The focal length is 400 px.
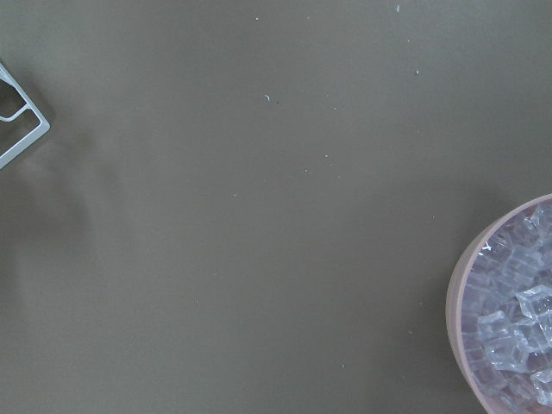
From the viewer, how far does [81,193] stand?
401 mm

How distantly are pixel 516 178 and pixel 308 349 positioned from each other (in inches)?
10.36

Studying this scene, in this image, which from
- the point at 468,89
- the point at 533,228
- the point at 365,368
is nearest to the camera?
the point at 533,228

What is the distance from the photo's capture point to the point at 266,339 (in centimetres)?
38.3

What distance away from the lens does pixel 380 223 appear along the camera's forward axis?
39.2 cm

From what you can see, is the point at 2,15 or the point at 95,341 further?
the point at 2,15

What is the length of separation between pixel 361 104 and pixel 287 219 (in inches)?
5.43

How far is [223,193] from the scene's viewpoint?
39.8 centimetres

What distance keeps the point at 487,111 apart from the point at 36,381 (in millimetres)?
515

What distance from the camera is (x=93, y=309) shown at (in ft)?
1.277

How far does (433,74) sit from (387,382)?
0.305m

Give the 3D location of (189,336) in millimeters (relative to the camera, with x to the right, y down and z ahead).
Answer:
(-84, 122, 385)

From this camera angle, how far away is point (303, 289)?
1.269 feet

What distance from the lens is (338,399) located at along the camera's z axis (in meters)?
0.376

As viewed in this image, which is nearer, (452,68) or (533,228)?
(533,228)

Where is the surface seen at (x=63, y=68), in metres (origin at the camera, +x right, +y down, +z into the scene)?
(-0.221, -0.146, 0.415)

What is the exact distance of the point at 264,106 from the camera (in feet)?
1.333

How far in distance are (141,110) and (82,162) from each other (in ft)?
0.258

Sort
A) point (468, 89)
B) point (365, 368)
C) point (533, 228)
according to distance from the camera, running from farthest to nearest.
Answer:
point (468, 89) > point (365, 368) > point (533, 228)

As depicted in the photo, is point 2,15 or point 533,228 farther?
point 2,15

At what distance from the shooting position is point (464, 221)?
0.390m

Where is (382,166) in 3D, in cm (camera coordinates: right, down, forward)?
(10.5, -4.2, 39.7)
